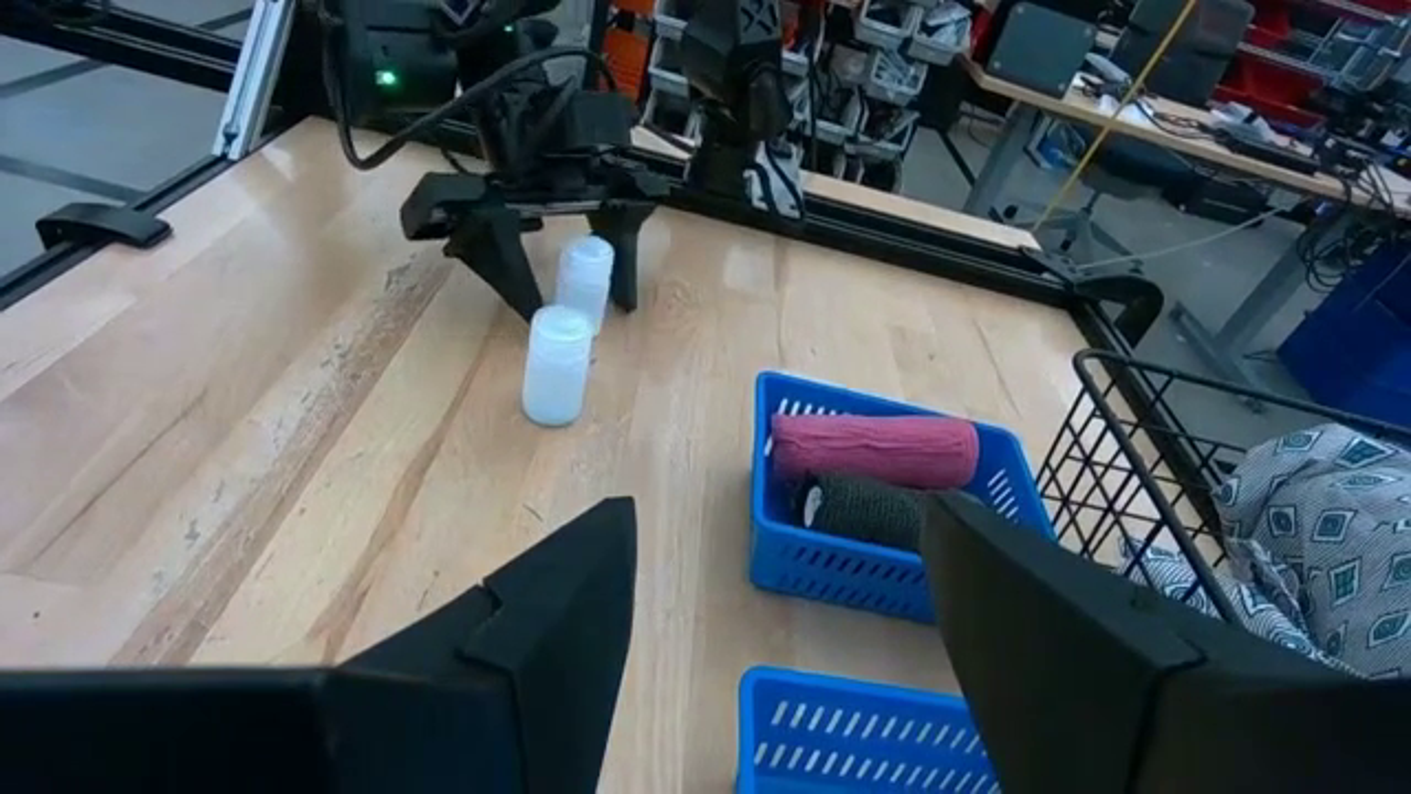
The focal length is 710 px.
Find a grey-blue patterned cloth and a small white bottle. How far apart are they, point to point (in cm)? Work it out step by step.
Grey-blue patterned cloth: at (1315, 495), depth ≈ 34.5 cm
Small white bottle: at (561, 329), depth ≈ 37.9 cm
Gap across the image ≈ 38.5 cm
Depth gap = 37.9 - 34.5 = 3.4 cm
Distance = sqrt(gap across the image^2 + depth gap^2) = sqrt(38.5^2 + 3.4^2) = 38.6 cm
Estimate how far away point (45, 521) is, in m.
0.289
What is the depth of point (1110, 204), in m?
3.273
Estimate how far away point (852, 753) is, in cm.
26.5
